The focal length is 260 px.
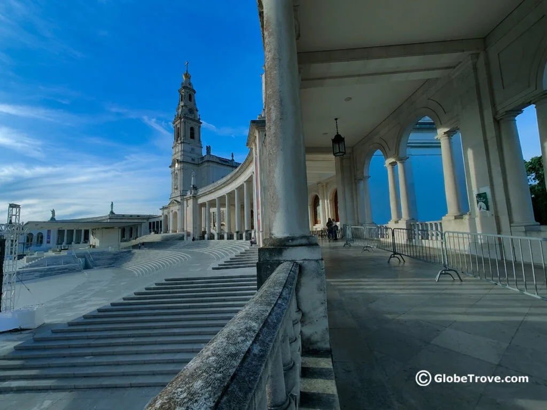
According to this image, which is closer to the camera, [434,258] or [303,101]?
[434,258]

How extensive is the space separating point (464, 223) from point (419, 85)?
17.7ft

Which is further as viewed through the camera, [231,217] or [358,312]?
[231,217]

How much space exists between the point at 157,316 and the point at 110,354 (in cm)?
130

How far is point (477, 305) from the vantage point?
358cm

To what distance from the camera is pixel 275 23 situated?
3693 millimetres

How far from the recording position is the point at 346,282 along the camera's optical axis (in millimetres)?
5340

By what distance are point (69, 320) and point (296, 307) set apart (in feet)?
36.1

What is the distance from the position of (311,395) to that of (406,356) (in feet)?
4.08

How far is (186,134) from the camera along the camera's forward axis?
47312 millimetres

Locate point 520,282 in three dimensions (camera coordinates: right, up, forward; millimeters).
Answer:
(4428, -1384, 4582)

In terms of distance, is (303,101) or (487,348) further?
(303,101)

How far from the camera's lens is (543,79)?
5941mm

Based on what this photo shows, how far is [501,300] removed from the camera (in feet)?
12.4

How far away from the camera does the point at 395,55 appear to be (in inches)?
297

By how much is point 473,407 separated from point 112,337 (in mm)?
7762

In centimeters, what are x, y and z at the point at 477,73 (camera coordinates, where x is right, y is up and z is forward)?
(600, 386, 752)

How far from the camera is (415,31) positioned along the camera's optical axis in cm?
700

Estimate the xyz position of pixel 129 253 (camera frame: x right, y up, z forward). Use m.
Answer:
(-19.02, -6.36, 33.66)

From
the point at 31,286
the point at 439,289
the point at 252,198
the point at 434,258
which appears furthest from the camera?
the point at 252,198

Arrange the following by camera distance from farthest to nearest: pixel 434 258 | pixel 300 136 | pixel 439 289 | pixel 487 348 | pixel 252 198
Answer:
pixel 252 198 > pixel 434 258 > pixel 439 289 > pixel 300 136 > pixel 487 348

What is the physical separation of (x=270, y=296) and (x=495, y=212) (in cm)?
833

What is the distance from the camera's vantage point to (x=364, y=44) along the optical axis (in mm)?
7445
